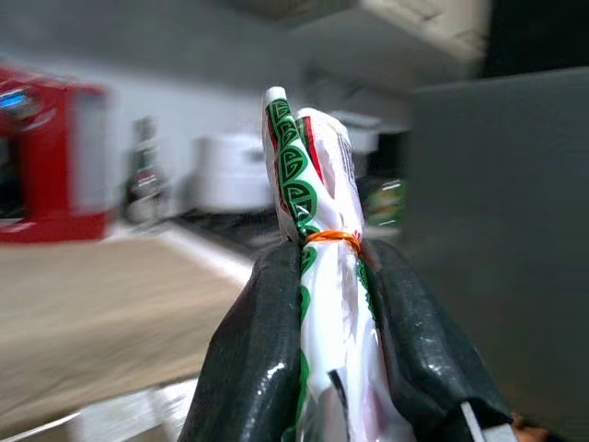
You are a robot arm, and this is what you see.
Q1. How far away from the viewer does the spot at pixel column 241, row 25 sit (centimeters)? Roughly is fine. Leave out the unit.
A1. 98

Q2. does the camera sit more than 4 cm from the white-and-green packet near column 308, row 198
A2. Yes

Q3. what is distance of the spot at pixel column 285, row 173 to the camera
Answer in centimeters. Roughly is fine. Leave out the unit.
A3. 10

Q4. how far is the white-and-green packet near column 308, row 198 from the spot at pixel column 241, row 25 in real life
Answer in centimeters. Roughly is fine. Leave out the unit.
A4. 103

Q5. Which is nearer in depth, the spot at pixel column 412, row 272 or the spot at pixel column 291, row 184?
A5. spot at pixel column 412, row 272

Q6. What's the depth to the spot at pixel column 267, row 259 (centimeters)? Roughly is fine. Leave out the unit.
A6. 8

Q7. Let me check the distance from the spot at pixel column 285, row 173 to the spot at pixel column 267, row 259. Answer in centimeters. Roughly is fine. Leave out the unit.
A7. 3

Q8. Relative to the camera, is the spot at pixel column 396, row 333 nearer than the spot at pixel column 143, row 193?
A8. Yes

